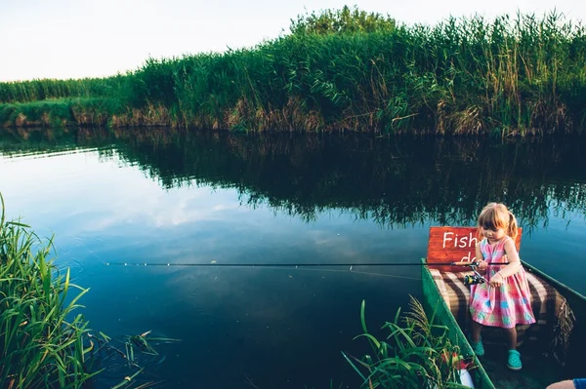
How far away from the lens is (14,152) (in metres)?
16.2

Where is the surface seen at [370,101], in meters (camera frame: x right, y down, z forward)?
(3.06, -3.66, 14.29)

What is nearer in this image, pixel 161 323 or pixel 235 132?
pixel 161 323

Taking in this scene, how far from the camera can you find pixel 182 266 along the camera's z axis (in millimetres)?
5109

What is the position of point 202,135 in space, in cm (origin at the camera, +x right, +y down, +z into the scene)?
(-445, -293, 1784)

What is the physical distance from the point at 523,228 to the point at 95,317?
6.12 meters

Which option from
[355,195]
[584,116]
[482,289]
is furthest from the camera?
[584,116]

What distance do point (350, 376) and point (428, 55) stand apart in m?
12.7

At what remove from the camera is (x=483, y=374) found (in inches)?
87.0

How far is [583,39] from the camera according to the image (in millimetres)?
11977

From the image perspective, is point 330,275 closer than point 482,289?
No

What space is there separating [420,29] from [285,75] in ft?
18.2

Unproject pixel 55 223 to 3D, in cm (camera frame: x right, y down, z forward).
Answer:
(-461, 57, 703)

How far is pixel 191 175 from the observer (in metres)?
10.6

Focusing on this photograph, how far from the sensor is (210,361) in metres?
3.35

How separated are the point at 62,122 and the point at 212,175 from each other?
23652mm

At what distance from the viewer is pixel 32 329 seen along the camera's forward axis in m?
2.64

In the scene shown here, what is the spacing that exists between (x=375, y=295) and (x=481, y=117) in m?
10.9

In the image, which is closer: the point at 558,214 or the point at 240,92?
the point at 558,214

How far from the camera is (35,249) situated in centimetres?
585

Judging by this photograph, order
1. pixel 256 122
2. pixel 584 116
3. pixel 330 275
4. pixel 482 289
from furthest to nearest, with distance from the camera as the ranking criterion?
1. pixel 256 122
2. pixel 584 116
3. pixel 330 275
4. pixel 482 289

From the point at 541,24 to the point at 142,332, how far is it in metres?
14.7

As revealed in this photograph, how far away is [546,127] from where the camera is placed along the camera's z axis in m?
12.4
